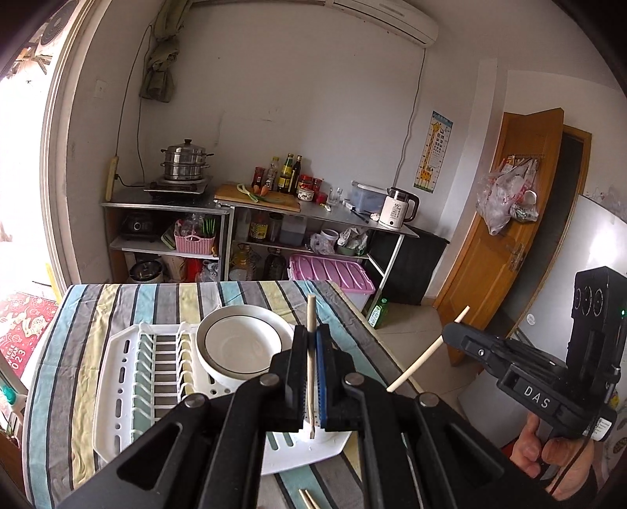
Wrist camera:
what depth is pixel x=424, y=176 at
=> 172 centimetres
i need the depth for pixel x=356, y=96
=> 131 centimetres
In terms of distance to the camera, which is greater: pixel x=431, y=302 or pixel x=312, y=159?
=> pixel x=431, y=302
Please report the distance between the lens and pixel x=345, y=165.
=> 155 centimetres
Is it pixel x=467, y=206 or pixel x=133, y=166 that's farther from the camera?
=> pixel x=467, y=206
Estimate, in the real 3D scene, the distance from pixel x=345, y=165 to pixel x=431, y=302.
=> 153 centimetres
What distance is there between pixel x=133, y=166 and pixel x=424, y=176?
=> 213 centimetres
